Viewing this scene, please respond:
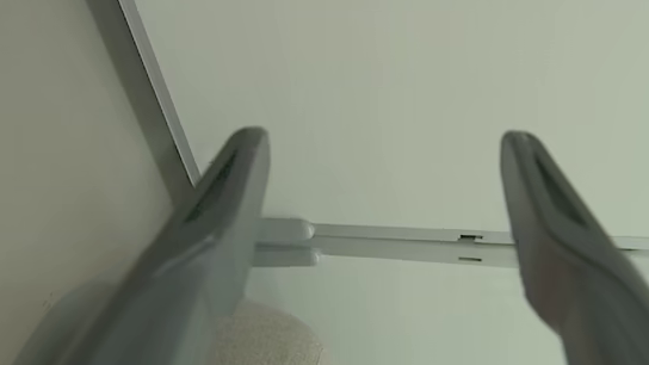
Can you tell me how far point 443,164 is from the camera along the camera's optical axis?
83.3 centimetres

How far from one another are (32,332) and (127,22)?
0.408 m

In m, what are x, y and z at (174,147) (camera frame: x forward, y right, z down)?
(0.963, -0.237, -0.056)

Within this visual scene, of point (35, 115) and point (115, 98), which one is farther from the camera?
point (115, 98)

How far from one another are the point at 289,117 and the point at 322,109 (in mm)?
53

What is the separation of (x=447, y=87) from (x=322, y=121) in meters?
0.183

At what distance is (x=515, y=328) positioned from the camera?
101.5 cm

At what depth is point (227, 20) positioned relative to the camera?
0.761 metres

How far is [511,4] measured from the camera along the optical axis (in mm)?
661

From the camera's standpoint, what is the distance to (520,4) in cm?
65.8

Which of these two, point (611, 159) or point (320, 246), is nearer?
point (611, 159)

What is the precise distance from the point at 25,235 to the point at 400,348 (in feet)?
2.313

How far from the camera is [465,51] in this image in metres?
0.716

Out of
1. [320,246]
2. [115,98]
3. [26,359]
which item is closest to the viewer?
[26,359]

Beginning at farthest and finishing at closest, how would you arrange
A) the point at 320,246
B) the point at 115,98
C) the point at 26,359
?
the point at 320,246 → the point at 115,98 → the point at 26,359

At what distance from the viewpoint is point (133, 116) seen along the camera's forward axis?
85.1 centimetres

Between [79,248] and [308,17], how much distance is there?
0.400 m

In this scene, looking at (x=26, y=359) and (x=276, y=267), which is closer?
(x=26, y=359)

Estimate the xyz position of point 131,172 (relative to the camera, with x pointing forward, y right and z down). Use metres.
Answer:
(0.852, -0.269, -0.014)

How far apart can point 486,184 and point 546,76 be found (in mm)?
191

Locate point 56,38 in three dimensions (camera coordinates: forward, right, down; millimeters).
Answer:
(707, -313, -169)

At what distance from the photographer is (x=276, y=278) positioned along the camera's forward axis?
3.471 ft

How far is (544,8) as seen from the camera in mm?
652
